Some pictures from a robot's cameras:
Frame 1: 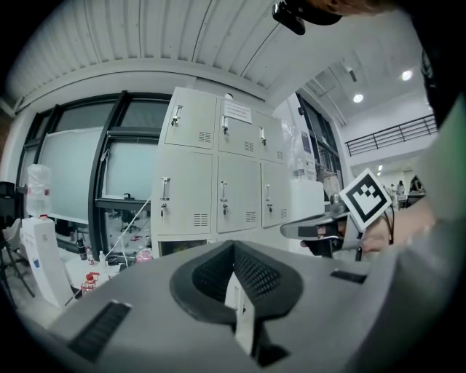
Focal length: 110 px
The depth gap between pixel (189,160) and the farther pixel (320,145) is 93.9 inches.
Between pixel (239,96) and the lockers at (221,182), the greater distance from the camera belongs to pixel (239,96).
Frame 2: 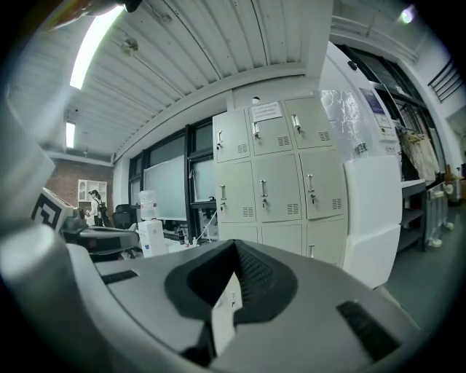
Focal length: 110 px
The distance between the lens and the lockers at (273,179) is 27.1 inches.
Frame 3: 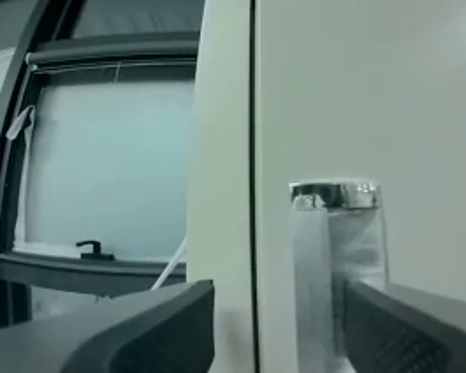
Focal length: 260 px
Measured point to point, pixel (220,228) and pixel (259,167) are 1.4 inches apart.
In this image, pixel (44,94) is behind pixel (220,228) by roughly 35.1 inches.
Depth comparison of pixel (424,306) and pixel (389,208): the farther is pixel (389,208).
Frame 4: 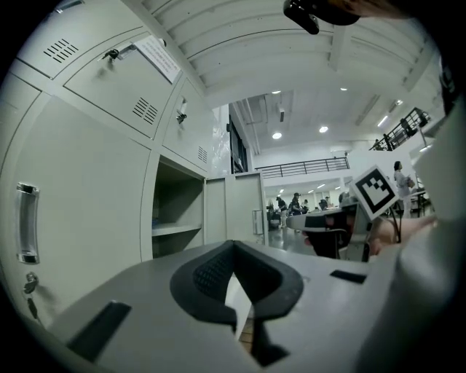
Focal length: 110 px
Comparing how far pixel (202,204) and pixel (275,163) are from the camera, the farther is pixel (275,163).
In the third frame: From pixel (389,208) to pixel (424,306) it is 2.7 inches.
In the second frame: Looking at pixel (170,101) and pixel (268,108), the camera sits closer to pixel (268,108).
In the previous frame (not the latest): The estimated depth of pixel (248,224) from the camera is 5.0 inches.
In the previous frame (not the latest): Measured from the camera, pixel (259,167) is 5.2 inches away.
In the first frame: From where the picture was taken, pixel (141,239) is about 48.8 inches away.
